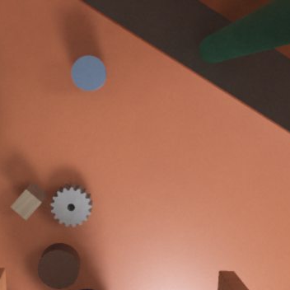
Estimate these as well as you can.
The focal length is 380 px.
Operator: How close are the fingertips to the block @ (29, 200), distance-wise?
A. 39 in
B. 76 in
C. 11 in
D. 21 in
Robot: C.
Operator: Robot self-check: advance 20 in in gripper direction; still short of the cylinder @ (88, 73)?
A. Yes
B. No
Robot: B.
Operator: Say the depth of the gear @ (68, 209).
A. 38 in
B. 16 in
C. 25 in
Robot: B.
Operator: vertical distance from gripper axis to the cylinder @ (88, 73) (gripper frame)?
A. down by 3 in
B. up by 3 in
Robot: B.
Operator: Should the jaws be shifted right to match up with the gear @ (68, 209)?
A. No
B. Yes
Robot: A.
